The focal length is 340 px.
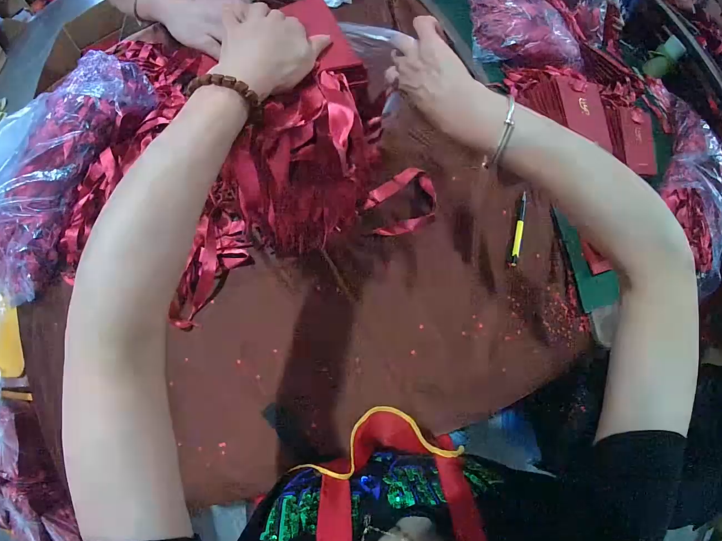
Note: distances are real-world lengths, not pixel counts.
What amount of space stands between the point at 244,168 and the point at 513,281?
1.337 ft

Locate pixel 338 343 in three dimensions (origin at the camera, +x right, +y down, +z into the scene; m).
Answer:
(-0.029, 0.096, 0.440)

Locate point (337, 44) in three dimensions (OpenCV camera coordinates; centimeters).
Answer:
(-1.7, -21.9, 27.6)

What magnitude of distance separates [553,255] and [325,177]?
1.290 feet

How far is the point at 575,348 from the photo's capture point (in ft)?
1.567

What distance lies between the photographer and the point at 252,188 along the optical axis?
264 millimetres

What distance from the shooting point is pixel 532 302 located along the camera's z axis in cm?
47.8

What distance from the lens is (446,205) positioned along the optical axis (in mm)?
493

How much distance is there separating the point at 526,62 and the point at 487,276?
1.465 ft

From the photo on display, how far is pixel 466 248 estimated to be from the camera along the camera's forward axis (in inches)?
18.96

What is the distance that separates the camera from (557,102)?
18.07 inches

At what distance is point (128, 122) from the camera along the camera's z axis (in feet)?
1.310

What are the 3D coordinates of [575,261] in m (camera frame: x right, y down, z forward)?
(0.350, -0.018, 0.476)

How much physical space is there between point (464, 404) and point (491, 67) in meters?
0.617

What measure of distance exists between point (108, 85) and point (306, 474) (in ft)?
1.934

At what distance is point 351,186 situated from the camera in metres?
0.354

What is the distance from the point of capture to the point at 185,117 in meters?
0.173

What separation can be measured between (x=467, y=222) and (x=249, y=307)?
1.762 feet
